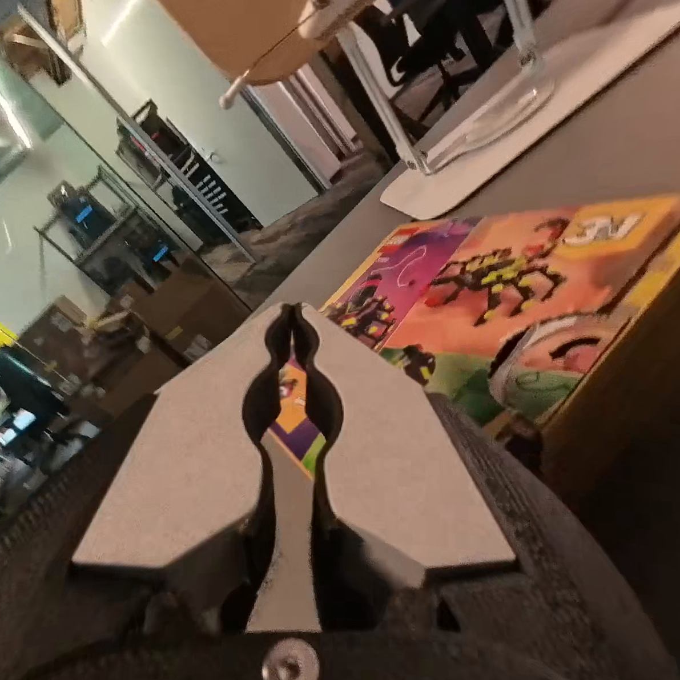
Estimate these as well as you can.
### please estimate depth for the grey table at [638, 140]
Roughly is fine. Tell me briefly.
Measured from the camera, the grey table at [638, 140] is 1 foot away.

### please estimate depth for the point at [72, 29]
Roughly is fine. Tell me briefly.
Measured from the camera, the point at [72, 29] is 14 feet away.

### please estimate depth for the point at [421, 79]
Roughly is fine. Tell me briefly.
Measured from the camera, the point at [421, 79] is 15 feet away.

